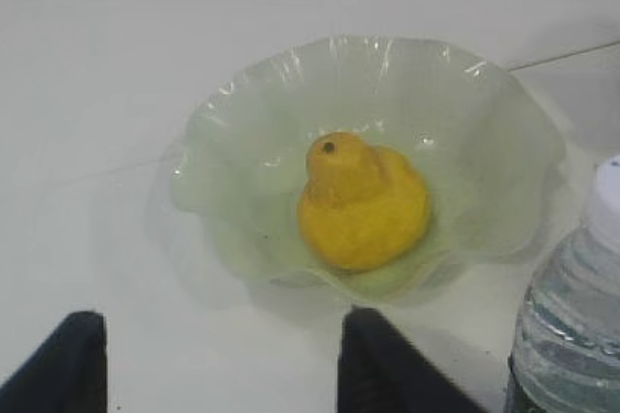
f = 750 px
[request] how far forward along the tool axis is the yellow pear relative to the finger tips
In inches, please.
[reply] about 10.4 inches
[request] How far away along the pointing direction is the pale green plate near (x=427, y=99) from the gripper fingertips? In inches, please.
[reply] about 14.8 inches
[request] What three-part shift, in the hand's frame, reaches the bottle? In inches, please.
[reply] right by 5.2 inches, then down by 3.5 inches, then forward by 4.5 inches
[request] How far do I need to slide sideways to line up with the pale green plate? In inches, please.
[reply] right by 5.5 inches
[request] hmm, the yellow pear... left of my hand or right?
[reply] right
